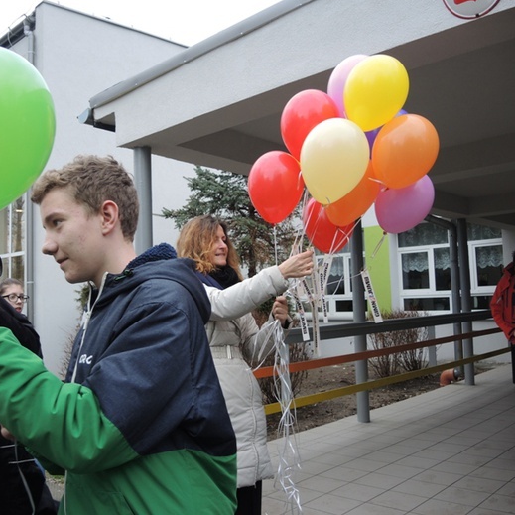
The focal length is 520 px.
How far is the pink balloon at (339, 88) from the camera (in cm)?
300.4
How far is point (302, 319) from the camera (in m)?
3.277
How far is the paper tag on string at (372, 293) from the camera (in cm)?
315.8
